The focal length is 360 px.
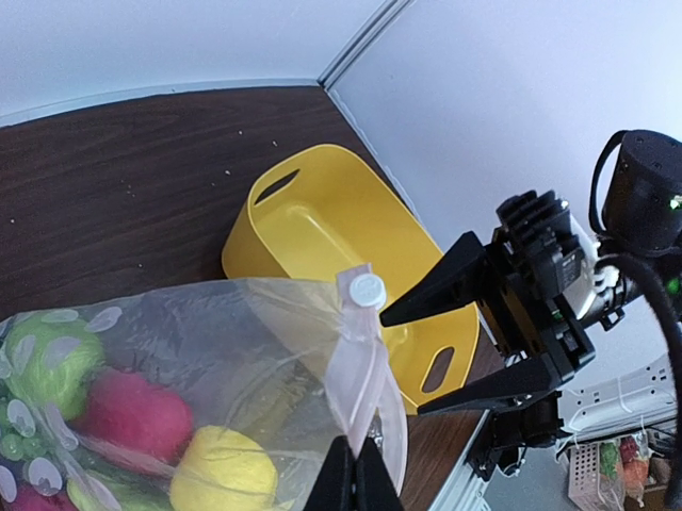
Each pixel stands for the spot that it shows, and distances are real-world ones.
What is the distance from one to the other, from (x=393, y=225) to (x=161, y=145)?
1.068ft

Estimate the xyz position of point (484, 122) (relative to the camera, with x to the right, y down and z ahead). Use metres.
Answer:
(0.245, -0.263, 0.588)

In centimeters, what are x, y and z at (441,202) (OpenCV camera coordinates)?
(18.4, -12.8, 69.7)

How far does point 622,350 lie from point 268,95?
2.789ft

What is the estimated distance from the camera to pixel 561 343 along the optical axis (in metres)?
0.169

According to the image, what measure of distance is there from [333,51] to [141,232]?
538mm

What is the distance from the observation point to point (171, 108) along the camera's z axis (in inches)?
16.97

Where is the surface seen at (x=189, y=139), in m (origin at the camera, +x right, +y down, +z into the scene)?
(-0.218, -0.172, 0.431)

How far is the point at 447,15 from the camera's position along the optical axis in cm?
53.8

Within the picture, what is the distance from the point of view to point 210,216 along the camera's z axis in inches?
16.03

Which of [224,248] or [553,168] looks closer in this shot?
[224,248]

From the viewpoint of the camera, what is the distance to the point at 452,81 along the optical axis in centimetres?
58.9

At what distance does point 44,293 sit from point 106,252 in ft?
0.259

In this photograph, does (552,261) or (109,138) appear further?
(109,138)

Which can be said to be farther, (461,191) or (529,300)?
(461,191)

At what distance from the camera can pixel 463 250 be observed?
207 mm

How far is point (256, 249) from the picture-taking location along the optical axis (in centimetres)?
30.9

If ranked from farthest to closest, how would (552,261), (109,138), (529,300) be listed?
(109,138) > (529,300) > (552,261)

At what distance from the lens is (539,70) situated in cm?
49.3

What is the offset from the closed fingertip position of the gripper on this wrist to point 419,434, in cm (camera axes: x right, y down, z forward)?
(9.6, 18.4, 36.8)

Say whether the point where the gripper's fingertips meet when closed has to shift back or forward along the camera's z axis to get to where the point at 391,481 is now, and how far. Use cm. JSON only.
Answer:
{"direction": "back", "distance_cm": 2.5}

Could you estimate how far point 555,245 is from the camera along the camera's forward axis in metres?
0.119

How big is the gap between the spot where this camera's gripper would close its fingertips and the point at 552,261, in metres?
0.096

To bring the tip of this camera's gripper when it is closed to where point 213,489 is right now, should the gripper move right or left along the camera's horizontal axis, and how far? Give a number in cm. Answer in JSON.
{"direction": "left", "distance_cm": 9.0}

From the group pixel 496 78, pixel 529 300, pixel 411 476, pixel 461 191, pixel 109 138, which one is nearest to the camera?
pixel 529 300

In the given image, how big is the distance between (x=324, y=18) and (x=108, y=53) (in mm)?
371

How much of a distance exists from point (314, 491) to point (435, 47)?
27.91 inches
